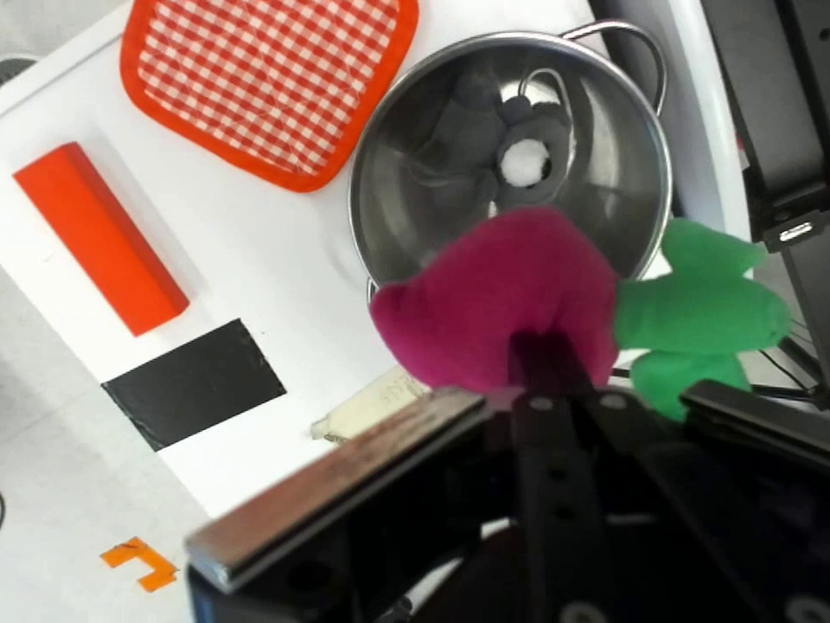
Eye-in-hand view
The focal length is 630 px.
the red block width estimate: 32 millimetres
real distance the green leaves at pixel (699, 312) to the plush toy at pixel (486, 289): 55 millimetres
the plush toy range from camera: 163 millimetres
